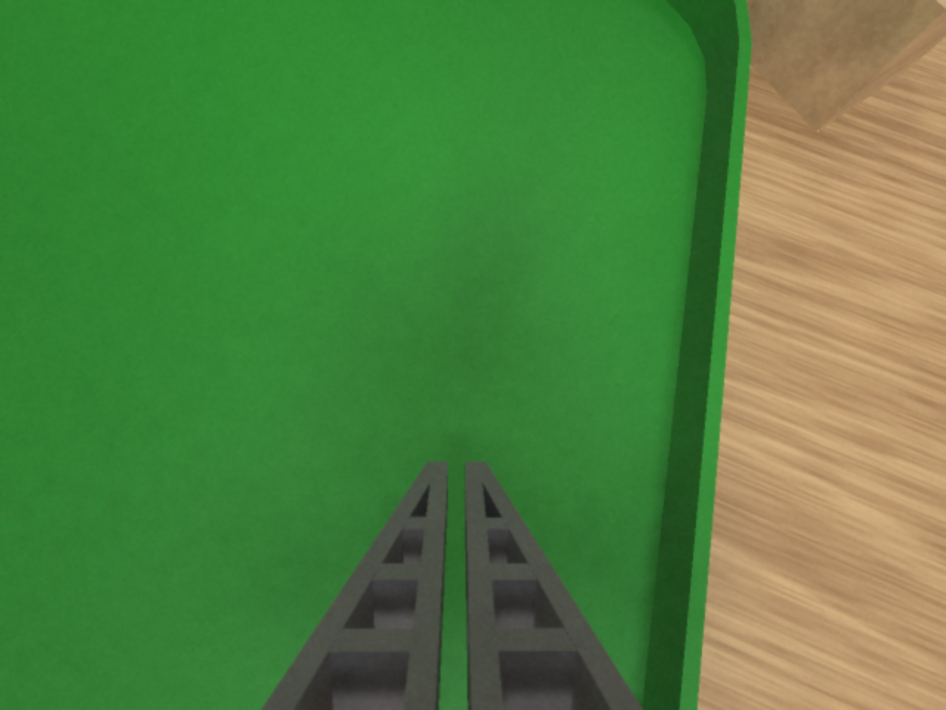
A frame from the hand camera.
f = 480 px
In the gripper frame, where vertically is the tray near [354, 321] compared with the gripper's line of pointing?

Up: 2.3 cm.

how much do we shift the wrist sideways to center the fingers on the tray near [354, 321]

Left: 3.0 cm.

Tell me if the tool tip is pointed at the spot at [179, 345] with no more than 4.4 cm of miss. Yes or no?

No.

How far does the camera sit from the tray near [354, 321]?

About 13.7 cm.

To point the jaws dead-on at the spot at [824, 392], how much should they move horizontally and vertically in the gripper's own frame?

Right: 10.6 cm; up: 0.4 cm.

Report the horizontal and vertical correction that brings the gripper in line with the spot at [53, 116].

Left: 12.7 cm; up: 8.4 cm.

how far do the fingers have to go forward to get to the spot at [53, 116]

About 8.2 cm.

